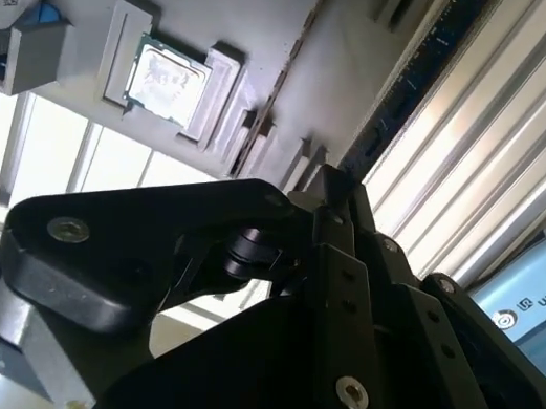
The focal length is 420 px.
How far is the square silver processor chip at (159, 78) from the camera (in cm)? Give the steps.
Actual size ≈ 3.7 cm
Endpoints: (133, 67), (200, 97)
Size in pixels = sqrt((200 - 133)^2 + (97 - 67)^2) = 73 px
Distance from the camera = focal length * actual size / size in pixels = 420 * 3.7 / 73 = 21.3 cm
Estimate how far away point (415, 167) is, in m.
0.260
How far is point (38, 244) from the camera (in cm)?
6.6
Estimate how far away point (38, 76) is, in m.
0.208
